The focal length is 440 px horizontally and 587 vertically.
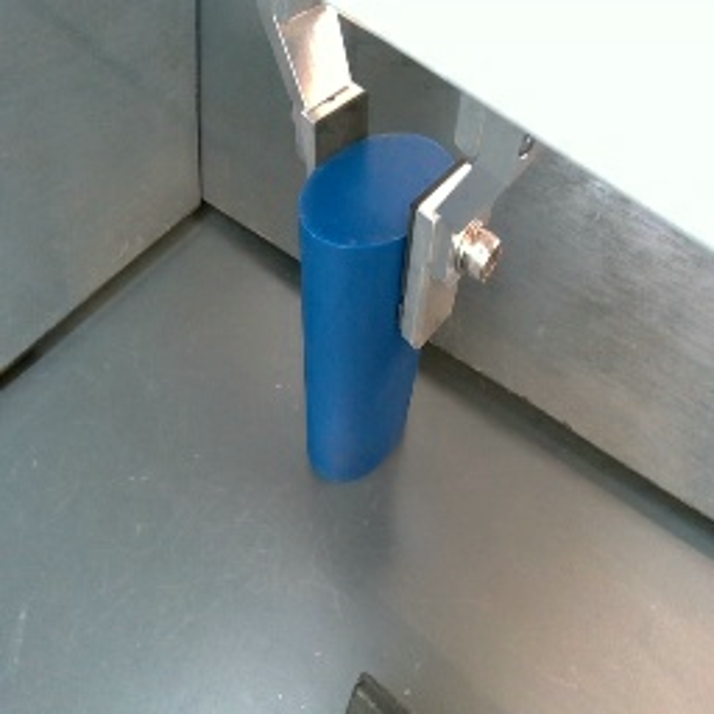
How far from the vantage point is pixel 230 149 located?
0.274 m

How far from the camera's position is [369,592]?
0.169 metres

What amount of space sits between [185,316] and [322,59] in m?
0.146

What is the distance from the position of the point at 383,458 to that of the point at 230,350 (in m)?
0.093

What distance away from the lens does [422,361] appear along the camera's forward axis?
228 mm

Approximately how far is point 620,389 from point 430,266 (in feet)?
0.378

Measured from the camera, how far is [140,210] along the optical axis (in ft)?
0.846

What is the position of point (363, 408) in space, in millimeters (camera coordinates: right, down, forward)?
(6, 14, 166)

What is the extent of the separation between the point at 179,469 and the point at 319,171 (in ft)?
0.394

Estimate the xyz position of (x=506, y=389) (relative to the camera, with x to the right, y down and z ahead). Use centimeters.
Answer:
(7.9, 1.1, 21.9)

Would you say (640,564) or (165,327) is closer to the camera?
(640,564)

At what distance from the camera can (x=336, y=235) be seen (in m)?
0.123

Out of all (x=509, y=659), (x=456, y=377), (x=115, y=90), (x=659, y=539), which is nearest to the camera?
(x=509, y=659)

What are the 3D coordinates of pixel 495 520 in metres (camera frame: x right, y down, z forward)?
(0.062, 0.051, 0.184)

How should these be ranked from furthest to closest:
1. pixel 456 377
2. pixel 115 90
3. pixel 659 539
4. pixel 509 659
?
pixel 115 90, pixel 456 377, pixel 659 539, pixel 509 659

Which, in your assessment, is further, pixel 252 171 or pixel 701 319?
pixel 252 171

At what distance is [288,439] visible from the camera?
20.4 cm

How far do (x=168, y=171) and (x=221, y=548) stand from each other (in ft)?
0.599

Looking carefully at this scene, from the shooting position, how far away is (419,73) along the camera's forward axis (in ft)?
0.733

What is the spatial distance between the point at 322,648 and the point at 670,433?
154mm

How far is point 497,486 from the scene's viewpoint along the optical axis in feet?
0.630

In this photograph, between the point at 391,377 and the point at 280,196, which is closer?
the point at 391,377

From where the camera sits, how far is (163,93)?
0.270m
